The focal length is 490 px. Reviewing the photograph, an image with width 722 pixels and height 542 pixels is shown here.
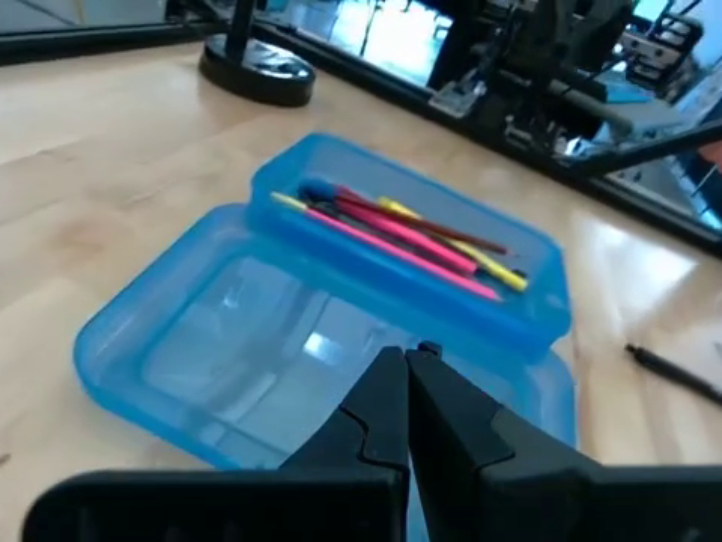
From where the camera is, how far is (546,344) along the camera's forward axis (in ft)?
0.91

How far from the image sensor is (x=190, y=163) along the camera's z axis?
36.7cm

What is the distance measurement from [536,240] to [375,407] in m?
0.34

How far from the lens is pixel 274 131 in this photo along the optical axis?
467mm

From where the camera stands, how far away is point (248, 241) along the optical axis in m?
0.29

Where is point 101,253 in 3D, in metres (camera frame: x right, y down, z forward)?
(-0.141, -0.009, 0.261)

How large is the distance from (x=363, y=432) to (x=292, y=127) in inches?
18.04

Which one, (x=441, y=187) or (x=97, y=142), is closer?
(x=97, y=142)

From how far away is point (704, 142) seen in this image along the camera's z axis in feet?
2.00

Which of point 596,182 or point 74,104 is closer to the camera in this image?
point 74,104

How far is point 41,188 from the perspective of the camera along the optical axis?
0.28 metres

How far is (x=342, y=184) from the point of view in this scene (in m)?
0.40

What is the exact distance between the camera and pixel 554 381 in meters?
0.27

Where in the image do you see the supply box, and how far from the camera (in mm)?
[170,354], 224 mm

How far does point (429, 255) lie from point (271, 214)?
0.13 meters

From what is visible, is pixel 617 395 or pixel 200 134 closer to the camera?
pixel 617 395

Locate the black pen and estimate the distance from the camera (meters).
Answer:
[718,395], 0.357 meters

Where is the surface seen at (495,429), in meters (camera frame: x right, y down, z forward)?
(0.019, 0.022, 0.068)

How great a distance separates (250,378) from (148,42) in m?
0.46
